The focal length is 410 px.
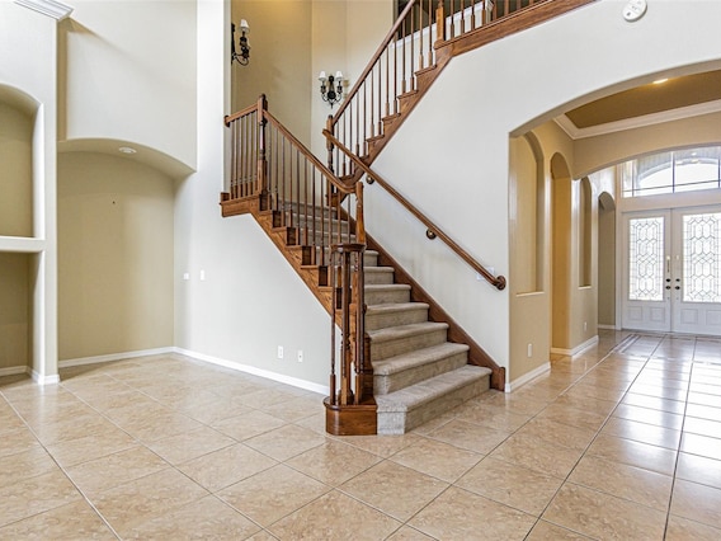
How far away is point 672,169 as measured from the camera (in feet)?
25.0

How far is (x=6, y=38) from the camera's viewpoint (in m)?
3.93

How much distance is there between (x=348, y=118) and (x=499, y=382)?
4.32 meters

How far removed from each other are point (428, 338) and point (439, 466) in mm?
1633

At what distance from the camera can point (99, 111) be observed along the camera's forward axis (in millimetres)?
4598

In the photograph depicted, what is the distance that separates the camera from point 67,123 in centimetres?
438

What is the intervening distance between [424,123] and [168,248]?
3910 millimetres

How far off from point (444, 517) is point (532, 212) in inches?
145

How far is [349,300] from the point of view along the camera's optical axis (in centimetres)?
308

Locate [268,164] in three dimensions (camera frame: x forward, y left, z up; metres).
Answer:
(4.65, 1.03, 1.19)

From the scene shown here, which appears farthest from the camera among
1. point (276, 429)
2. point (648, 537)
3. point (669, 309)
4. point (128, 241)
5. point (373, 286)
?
point (669, 309)

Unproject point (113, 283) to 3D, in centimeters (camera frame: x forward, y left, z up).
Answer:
(535, 319, -17)

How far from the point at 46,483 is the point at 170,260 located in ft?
13.1

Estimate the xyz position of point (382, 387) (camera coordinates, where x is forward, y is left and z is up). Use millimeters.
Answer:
(3163, -172, -903)

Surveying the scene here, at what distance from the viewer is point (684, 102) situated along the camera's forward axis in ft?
14.8

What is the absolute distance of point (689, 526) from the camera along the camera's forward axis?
183 centimetres

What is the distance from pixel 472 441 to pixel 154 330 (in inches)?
183

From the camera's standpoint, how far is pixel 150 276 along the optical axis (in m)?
5.67

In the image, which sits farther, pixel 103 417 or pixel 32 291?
pixel 32 291

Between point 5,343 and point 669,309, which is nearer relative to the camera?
point 5,343

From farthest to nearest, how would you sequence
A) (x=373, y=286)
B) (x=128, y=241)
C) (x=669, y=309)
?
(x=669, y=309), (x=128, y=241), (x=373, y=286)

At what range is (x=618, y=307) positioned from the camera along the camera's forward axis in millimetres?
8317

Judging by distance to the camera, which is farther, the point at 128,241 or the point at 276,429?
the point at 128,241
